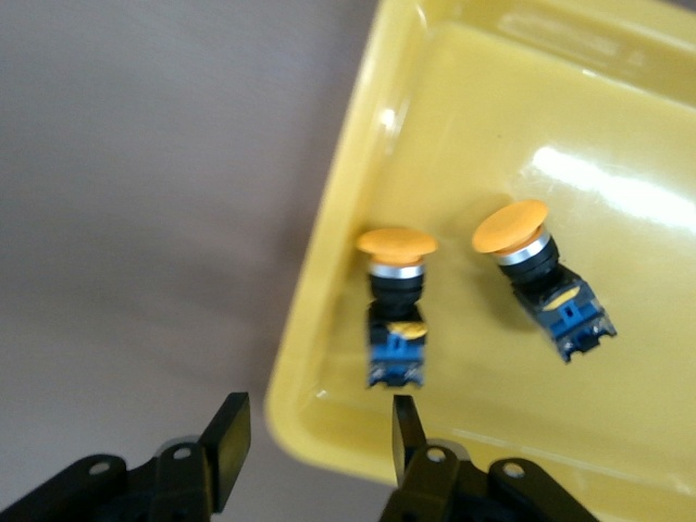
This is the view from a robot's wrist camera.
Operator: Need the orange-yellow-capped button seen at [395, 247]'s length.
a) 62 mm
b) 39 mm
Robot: b
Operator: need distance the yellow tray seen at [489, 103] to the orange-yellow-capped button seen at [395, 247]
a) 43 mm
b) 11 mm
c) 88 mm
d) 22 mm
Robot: c
